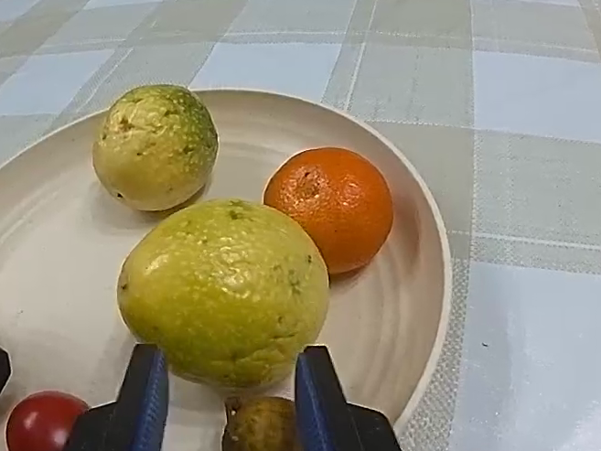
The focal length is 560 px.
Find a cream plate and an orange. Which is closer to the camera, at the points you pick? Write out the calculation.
Cream plate: at (37, 229), depth ≈ 24.3 cm
Orange: at (332, 192), depth ≈ 17.1 cm
Comparison: 17.1 < 24.3
Closer: orange
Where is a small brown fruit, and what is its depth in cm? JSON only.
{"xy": [261, 444], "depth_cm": 12.7}
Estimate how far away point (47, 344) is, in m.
0.194
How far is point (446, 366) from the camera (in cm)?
16.0
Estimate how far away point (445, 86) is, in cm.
25.8
